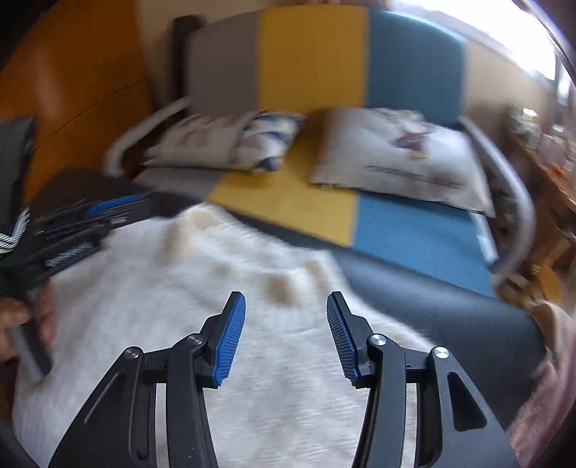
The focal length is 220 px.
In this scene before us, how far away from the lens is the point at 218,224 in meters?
0.22

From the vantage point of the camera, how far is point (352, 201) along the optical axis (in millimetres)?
514

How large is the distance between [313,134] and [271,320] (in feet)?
2.43

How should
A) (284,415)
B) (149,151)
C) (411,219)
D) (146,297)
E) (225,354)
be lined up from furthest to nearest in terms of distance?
(149,151) > (411,219) > (146,297) > (284,415) > (225,354)

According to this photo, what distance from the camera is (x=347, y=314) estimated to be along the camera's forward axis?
92mm

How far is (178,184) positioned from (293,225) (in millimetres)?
400

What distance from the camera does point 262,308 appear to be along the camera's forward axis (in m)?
0.17

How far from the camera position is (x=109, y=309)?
0.576ft

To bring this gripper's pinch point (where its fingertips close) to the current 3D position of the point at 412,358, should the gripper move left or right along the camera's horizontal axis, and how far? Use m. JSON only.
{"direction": "right", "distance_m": 0.047}

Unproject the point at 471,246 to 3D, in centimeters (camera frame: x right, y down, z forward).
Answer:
(46.5, 1.3, 40.2)

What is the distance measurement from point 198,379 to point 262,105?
2.844 feet

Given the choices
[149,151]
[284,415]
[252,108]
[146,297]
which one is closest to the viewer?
[284,415]

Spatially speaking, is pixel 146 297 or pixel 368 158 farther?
pixel 368 158

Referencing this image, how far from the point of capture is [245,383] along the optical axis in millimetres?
137

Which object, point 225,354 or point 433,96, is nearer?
point 225,354

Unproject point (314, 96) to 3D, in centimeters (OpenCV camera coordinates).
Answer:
(10.7, -50.0, 64.7)

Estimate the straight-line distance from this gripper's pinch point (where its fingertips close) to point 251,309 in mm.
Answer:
57

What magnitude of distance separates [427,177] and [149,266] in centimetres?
60.4

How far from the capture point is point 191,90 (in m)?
0.74

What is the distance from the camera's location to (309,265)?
0.20 meters

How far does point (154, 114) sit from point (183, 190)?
1.474 ft

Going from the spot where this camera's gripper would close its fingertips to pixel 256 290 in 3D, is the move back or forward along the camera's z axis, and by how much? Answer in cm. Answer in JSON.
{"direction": "forward", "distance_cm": 5.6}

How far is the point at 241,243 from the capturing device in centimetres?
21.6

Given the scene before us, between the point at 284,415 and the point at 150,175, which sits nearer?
the point at 284,415

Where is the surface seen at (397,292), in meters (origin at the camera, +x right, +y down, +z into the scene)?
(0.099, 0.045, 0.171)

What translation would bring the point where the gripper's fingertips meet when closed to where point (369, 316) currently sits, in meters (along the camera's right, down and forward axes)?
(0.066, 0.024, 0.029)

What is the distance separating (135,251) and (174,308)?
9.6 cm
